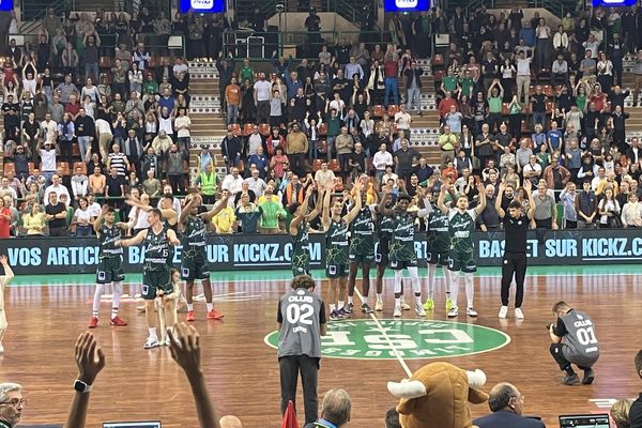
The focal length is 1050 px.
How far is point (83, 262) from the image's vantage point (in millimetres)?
25516

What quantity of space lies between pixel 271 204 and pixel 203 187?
2.84 metres

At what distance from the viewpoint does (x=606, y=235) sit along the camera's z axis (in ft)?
86.9

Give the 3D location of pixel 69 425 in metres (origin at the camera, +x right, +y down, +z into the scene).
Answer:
(-1.08, 0.91, 4.50)

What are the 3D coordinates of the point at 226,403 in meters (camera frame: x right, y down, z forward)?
(-1.17, 2.36, 13.02)

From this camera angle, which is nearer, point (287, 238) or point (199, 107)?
point (287, 238)

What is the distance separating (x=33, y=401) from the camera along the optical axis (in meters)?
13.2

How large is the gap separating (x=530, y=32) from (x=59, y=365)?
24.1 metres

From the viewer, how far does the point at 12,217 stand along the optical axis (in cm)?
2592

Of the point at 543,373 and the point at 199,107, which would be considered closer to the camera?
the point at 543,373

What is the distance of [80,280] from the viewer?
79.9 ft

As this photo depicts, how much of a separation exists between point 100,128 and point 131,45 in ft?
15.8

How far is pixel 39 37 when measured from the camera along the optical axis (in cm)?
3378

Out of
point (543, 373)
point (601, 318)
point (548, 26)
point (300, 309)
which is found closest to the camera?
point (300, 309)

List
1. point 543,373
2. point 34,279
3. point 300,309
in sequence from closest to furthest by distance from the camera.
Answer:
point 300,309, point 543,373, point 34,279

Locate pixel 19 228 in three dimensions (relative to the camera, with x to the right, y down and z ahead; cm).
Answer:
(-749, 36, 2611)

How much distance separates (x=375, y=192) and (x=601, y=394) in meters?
13.2

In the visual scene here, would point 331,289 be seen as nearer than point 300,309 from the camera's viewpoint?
No

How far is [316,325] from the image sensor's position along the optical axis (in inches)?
458

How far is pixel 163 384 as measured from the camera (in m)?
14.2

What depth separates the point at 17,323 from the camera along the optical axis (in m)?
18.8

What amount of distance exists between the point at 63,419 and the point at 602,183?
749 inches

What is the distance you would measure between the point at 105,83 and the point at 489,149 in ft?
39.2
